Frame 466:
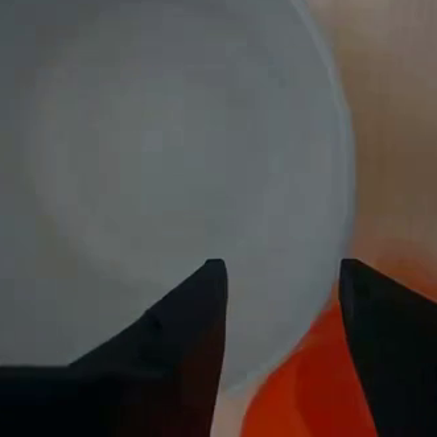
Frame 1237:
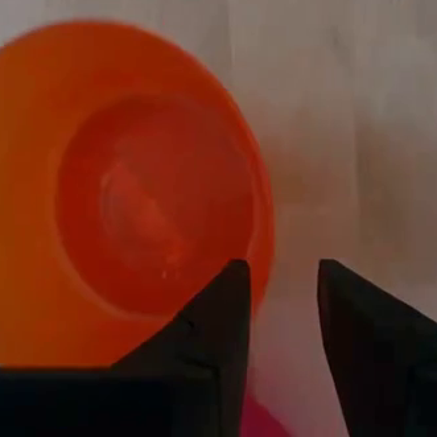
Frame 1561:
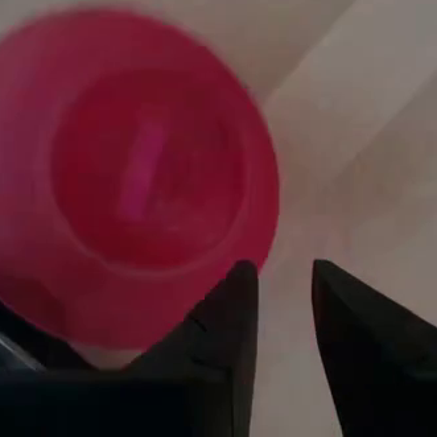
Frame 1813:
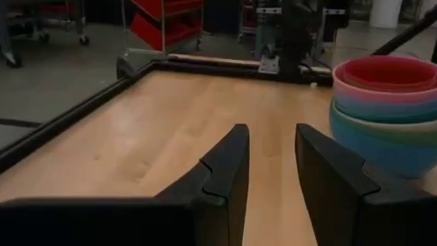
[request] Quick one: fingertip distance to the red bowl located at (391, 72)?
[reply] 41.0cm.
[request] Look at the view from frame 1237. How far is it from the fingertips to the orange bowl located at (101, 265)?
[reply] 10.0cm.
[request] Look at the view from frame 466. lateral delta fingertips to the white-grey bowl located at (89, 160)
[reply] Left by 8.4cm.
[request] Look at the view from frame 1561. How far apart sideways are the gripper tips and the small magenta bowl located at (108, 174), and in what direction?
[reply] Left by 7.4cm.
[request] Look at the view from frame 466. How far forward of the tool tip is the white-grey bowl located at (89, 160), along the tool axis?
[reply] 9.3cm.
